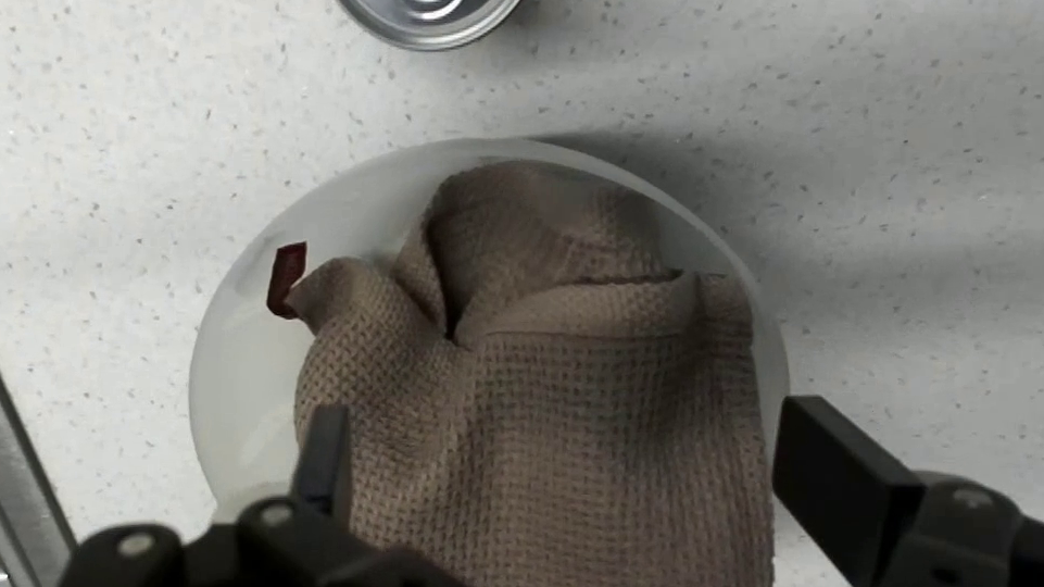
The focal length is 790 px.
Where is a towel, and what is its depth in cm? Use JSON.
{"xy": [530, 359], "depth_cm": 25.9}
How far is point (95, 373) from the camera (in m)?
0.369
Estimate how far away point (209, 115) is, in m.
0.309
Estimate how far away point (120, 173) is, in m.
0.322
